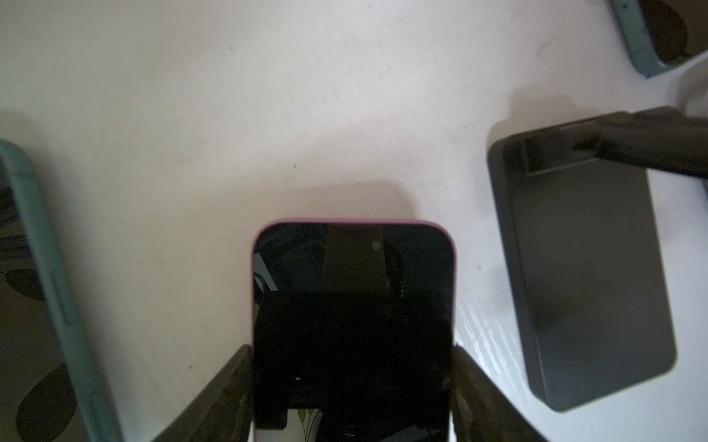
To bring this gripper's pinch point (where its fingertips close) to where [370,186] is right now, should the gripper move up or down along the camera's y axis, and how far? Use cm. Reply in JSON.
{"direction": "up", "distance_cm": 6.3}

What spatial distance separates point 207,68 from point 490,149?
0.116m

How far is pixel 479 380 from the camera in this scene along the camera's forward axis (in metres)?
0.075

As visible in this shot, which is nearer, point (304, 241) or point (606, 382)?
point (304, 241)

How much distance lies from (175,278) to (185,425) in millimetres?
49

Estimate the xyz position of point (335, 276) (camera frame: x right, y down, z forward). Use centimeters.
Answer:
(-0.6, 1.9, 8.5)

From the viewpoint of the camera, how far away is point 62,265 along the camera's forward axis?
8.7 centimetres

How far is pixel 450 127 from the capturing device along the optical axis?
10.3cm

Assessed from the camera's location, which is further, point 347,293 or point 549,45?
point 549,45

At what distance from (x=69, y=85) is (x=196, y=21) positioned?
0.160 feet

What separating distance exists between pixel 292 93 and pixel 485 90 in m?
0.080

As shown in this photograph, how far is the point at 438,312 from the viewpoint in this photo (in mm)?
87

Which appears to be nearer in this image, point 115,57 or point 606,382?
point 115,57

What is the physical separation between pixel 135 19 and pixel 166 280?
0.090 meters

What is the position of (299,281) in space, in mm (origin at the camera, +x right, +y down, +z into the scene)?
(-19, 20, 85)

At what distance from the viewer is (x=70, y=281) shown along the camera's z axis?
8.8 cm

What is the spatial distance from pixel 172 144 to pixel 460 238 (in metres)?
0.119

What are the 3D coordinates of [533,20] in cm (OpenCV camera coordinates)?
(7.9, -8.1, 10.8)

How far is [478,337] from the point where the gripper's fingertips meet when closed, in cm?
5.7

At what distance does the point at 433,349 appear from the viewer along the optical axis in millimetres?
86

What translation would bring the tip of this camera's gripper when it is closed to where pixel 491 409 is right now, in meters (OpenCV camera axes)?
(0.036, -0.003, -0.030)

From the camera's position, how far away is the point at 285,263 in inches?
3.38

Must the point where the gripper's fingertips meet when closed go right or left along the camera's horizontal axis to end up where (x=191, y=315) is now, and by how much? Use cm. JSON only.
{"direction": "left", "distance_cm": 6.1}

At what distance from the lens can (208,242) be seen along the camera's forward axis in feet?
0.308

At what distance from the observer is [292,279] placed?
0.085m
